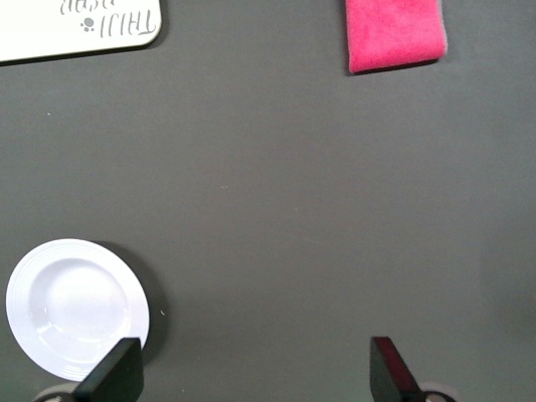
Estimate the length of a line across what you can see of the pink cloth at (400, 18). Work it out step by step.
Real size ≈ 11.5 cm
Edge pixels: (347, 22), (441, 16)
Size in pixels = √((441 - 347)² + (22 - 16)²) = 94 px
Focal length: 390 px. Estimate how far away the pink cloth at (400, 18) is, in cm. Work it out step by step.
Depth = focal length · real size / size in pixels = 390 · 11.5 / 94 = 47.7 cm
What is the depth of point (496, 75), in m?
0.501
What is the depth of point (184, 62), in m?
0.532
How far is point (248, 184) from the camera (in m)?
0.550
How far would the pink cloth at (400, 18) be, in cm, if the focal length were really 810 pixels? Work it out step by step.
Depth = focal length · real size / size in pixels = 810 · 11.5 / 94 = 99.1 cm
